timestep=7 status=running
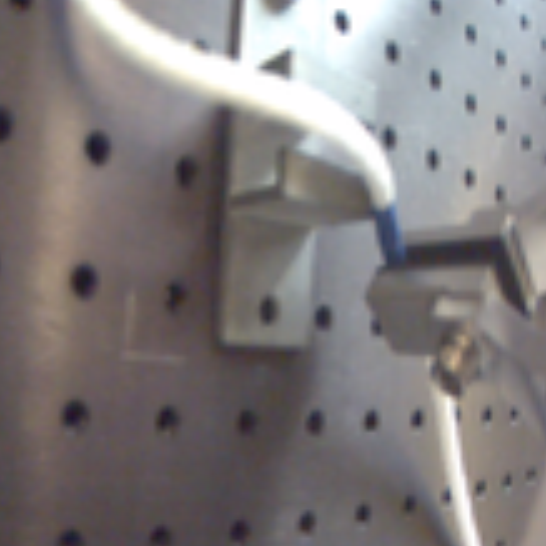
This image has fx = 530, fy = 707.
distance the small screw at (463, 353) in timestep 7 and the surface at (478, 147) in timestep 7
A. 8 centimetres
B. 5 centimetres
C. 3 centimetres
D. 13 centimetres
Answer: D
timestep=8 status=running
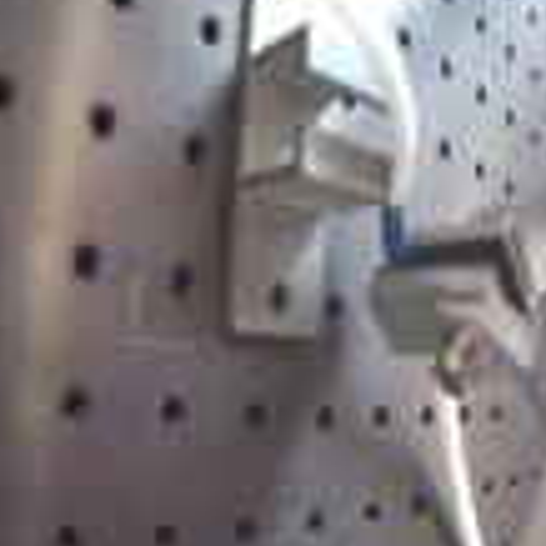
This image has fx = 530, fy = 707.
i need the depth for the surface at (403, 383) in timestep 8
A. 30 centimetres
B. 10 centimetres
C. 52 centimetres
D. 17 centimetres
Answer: D
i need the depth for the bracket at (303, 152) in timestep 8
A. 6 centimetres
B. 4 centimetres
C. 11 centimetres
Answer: C
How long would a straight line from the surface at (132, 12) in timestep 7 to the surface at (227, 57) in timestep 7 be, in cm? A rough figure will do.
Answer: 3 centimetres.
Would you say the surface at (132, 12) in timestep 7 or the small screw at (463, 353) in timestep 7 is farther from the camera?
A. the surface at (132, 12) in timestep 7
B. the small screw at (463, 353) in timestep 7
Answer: A
